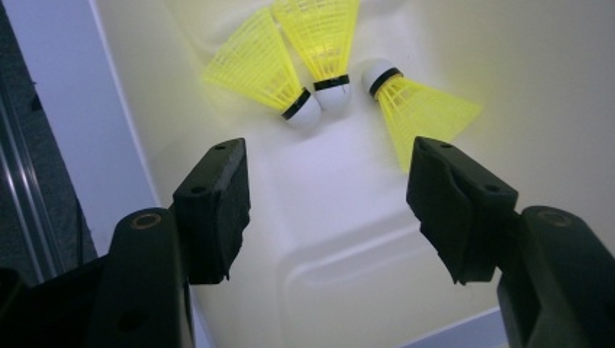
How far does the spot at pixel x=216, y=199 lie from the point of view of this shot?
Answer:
Roughly 7.9 cm from the viewpoint.
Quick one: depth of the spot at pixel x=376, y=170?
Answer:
24.8 cm or so.
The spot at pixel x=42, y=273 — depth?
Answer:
85.0 cm or so.
